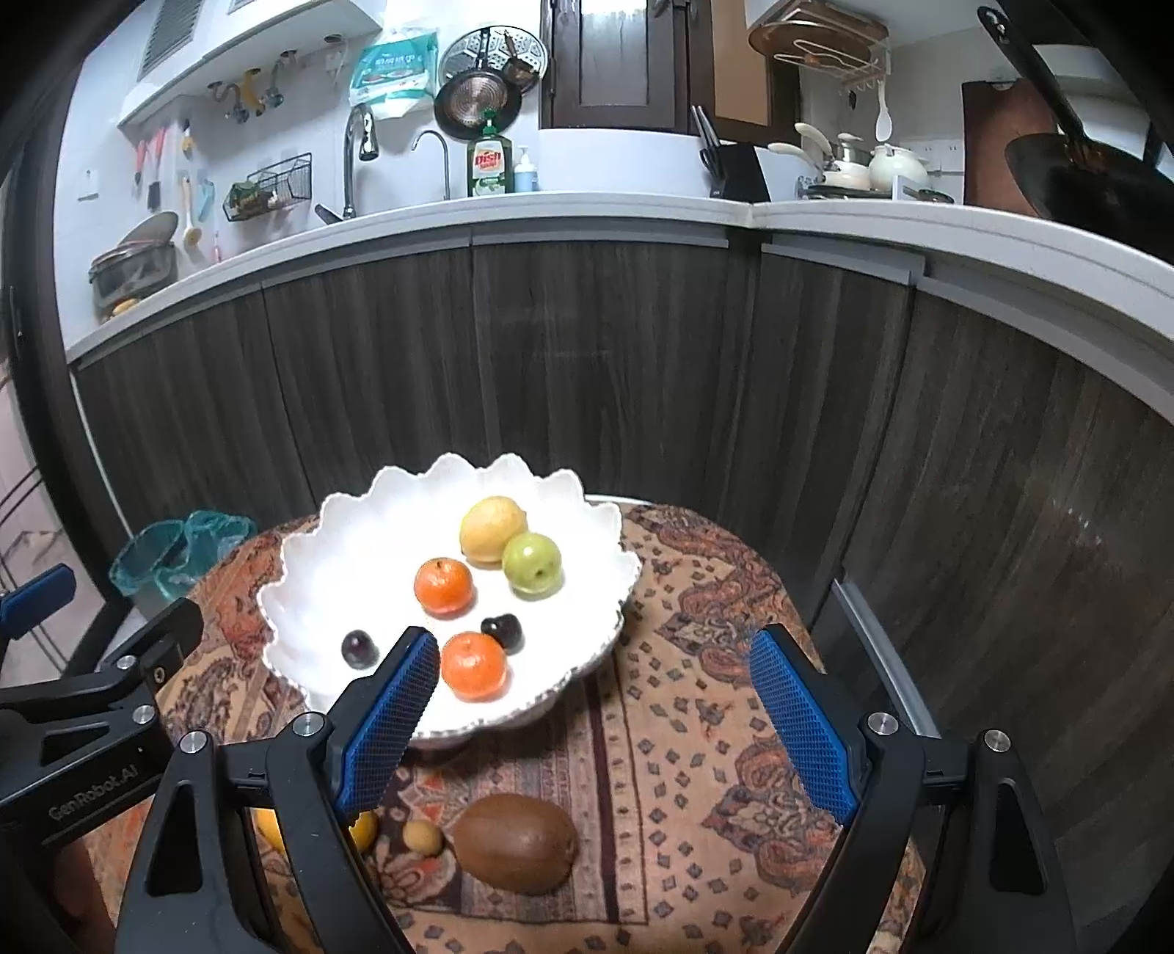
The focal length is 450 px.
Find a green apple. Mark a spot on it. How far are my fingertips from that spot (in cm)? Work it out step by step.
Where the fingertips would meet: pixel (597, 630), depth ~ 12.9 cm
Green apple: pixel (532, 561), depth ~ 33.7 cm
Ahead = object depth - fingertip depth = 33.7 - 12.9 = 20.8 cm
Right of the fingertips ~ -4.8 cm
Down from the fingertips ~ 0.6 cm
Distance = sqrt(ahead**2 + right**2 + down**2) = sqrt(20.8**2 + (-4.8)**2 + 0.6**2) = 21.4 cm
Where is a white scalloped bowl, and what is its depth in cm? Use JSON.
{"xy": [348, 574], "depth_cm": 34.8}
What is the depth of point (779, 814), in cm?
20.4
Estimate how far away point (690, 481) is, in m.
0.846
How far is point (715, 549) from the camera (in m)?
0.414
